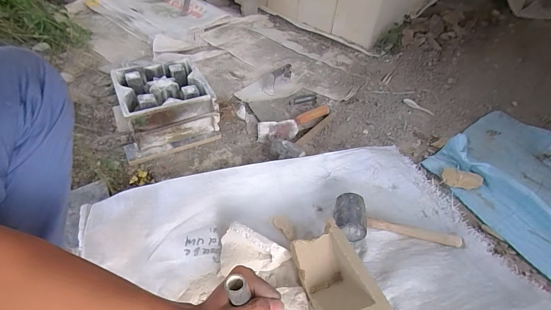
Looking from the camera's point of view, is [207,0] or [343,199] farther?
[207,0]

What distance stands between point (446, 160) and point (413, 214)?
0.785 ft

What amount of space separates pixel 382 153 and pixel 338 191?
0.18m

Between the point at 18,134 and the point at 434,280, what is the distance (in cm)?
76.3

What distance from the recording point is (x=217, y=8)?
1.40 metres

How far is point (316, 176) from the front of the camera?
770 millimetres

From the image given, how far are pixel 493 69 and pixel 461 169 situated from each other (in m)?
0.76

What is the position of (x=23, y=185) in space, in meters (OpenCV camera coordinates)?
(-0.347, 0.041, 0.412)

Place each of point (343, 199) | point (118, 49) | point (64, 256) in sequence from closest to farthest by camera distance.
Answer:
1. point (64, 256)
2. point (343, 199)
3. point (118, 49)

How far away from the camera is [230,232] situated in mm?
624

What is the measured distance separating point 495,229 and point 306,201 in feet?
1.54

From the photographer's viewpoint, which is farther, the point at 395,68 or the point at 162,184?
the point at 395,68

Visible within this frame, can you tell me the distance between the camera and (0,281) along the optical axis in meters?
0.28

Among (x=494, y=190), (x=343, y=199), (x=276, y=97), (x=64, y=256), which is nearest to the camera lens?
(x=64, y=256)

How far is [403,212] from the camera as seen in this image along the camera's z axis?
29.14 inches

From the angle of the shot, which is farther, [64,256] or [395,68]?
[395,68]

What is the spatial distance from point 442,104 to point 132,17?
1323 millimetres

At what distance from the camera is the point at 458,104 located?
109.5cm

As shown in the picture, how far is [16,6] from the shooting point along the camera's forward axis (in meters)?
1.07

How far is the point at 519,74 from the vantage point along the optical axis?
129.8 cm

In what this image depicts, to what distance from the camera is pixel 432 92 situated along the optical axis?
1.13 meters

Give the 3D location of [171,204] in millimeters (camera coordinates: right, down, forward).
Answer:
(-231, 110, 666)

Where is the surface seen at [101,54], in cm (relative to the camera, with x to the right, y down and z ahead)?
(-65.2, -37.5, 112.2)
